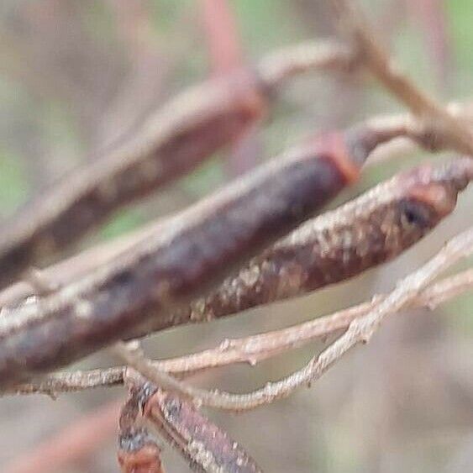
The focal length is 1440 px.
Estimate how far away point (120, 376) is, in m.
0.065
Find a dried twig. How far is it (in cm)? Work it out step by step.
Position in the image: (245, 346)
Endpoints: (0, 393), (470, 289)
Size in the image = √((470 − 0)² + (393 − 289)²) = 481 px
Physical size ≈ 2.3 cm
Distance = focal length × physical size ÷ size in the image = 1440 × 2.3 ÷ 481 = 6.9 cm
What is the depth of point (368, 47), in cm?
4.5
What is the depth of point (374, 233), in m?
0.053
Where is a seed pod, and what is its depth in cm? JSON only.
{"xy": [136, 440], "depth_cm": 6.4}
